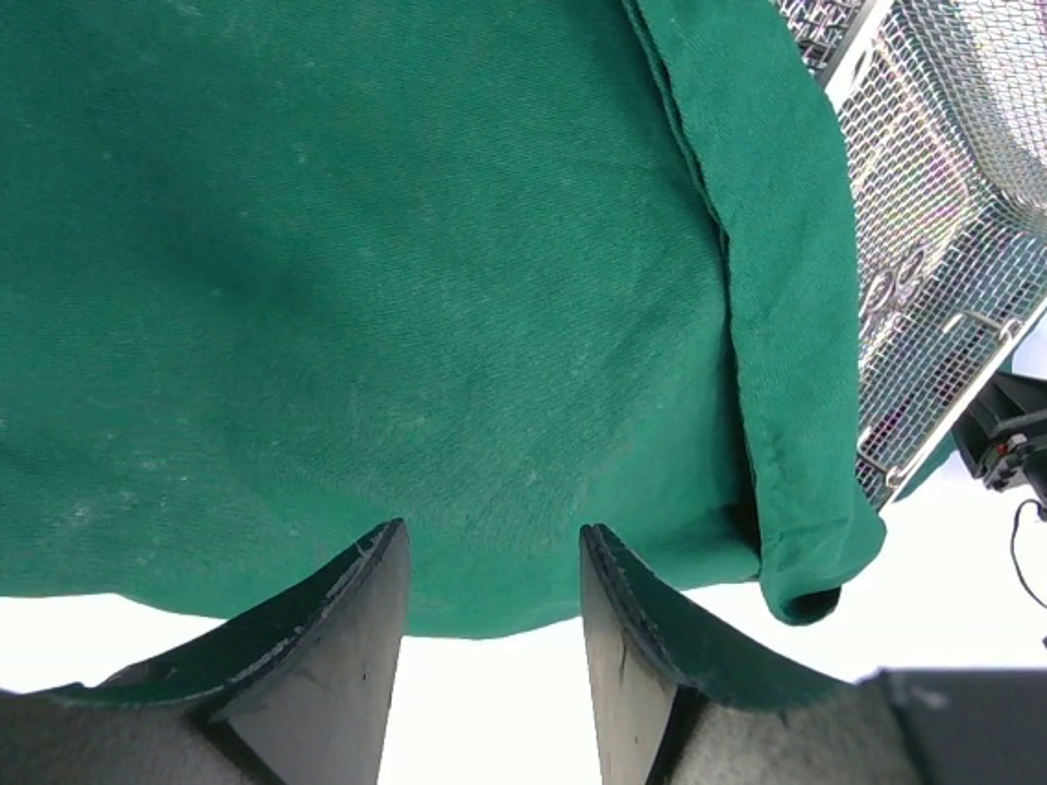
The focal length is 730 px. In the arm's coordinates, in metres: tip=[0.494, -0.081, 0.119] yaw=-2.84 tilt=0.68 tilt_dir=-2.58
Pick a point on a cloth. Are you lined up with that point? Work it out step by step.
Cloth: pixel (300, 272)
Where the gripper would land if it went straight down: (342, 378)
Offset right in the picture: about -0.002 m
Offset up in the picture: about 0.028 m
Picture right, in the arm's axes = (cos(yaw), sin(yaw)) = (cos(-2.84), sin(-2.84)) = (-0.955, -0.297)
Picture up, in the arm's axes = (-sin(yaw), cos(yaw)) = (0.297, -0.955)
Move = offset right * picture right + offset up * picture up = -0.002 * (-0.955, -0.297) + 0.028 * (0.297, -0.955) = (0.010, -0.026) m
Goal = tip + move = (0.494, -0.081) + (0.010, -0.026) = (0.504, -0.107) m
Distance to move = sqrt(0.010^2 + (-0.026)^2) = 0.028 m
Lined up (within 0.02 m)? 0.028 >= 0.02, so no
